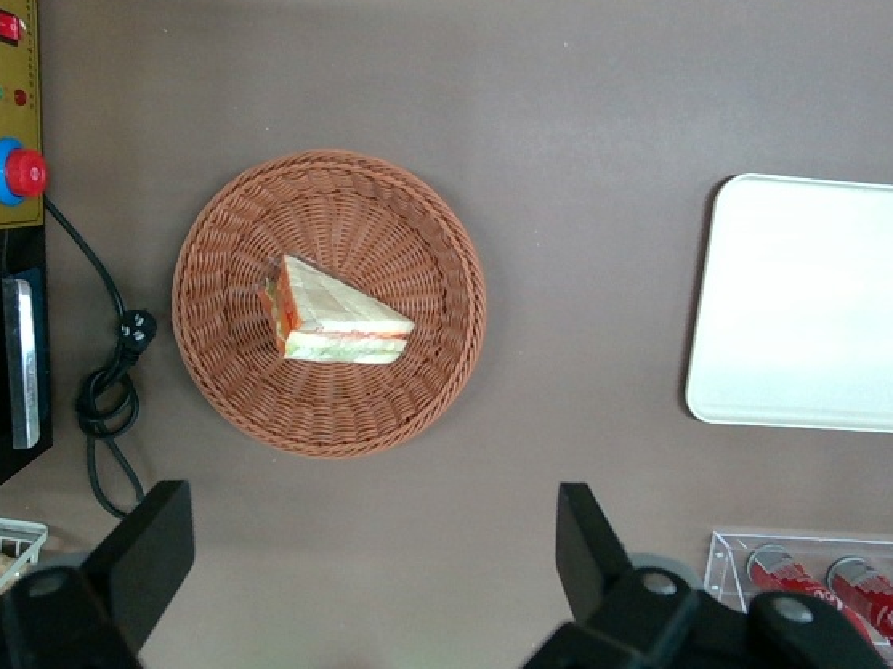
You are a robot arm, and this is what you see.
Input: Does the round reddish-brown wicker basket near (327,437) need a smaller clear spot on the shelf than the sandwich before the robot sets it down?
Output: No
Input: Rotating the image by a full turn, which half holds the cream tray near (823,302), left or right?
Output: Right
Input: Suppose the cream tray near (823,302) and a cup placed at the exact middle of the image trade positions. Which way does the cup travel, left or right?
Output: Right
